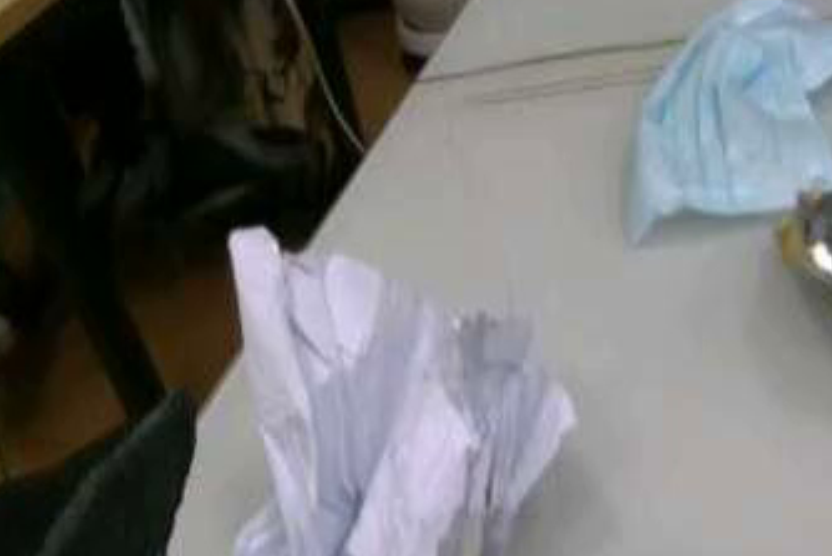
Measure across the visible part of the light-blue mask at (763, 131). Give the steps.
True span ≈ 8.7 cm
Opposite edges: (644, 102), (830, 147)
Span in the image = √((830 - 644)² + (147 - 102)²) = 191 px
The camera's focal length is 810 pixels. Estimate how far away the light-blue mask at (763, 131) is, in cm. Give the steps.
Depth = focal length · true span / span in the image = 810 · 8.7 / 191 = 36.9 cm
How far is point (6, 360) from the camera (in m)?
2.011
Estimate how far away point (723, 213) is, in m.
0.352
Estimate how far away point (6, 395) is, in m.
1.918
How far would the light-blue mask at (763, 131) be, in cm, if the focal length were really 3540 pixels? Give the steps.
Depth = focal length · true span / span in the image = 3540 · 8.7 / 191 = 161.2 cm
